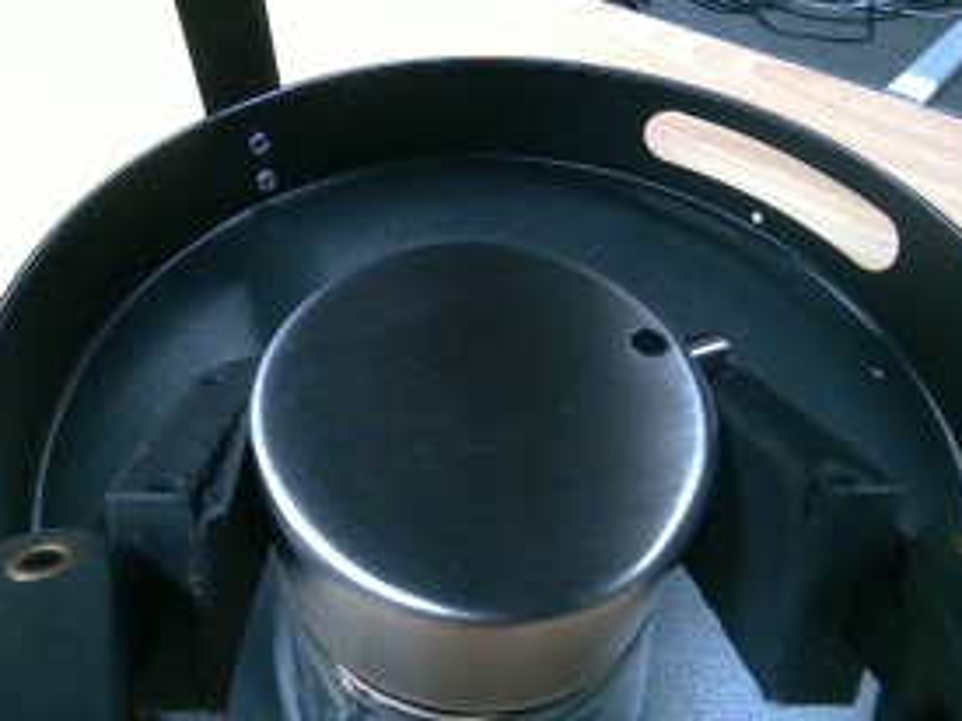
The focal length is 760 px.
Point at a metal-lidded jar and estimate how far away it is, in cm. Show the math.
Pixel: (484, 407)
Opposite edges: (271, 507), (701, 507)
Apparent size = 701 - 271 = 430 px
Actual size ≈ 3.9 cm
Depth = focal length * actual size / apparent size = 760 * 3.9 / 430 = 6.9 cm
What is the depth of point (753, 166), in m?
0.279
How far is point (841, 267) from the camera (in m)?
0.236
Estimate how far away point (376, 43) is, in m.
0.353
